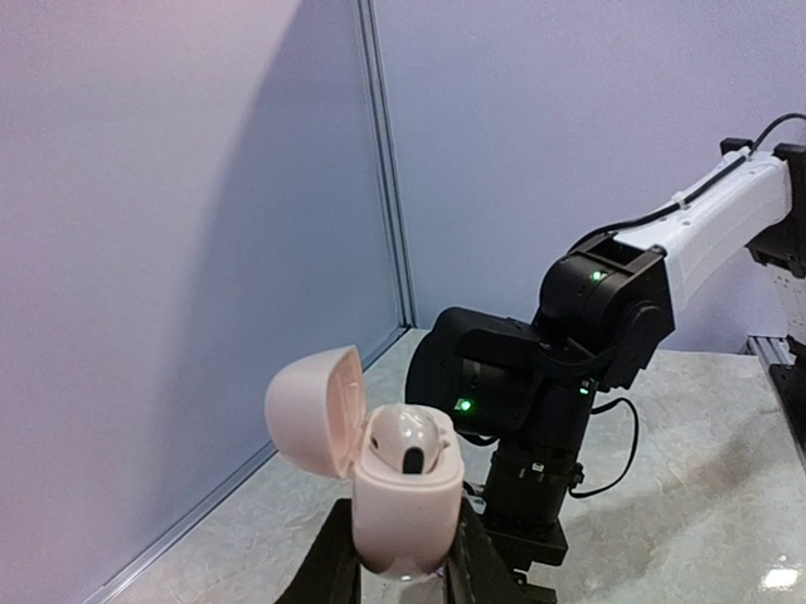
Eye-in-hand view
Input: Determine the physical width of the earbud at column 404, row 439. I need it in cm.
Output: 1.2 cm
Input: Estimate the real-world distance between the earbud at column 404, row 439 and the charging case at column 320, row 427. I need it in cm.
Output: 1.5 cm
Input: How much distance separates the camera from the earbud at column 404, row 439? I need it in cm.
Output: 7.2 cm
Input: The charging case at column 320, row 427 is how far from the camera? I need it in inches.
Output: 2.7 in
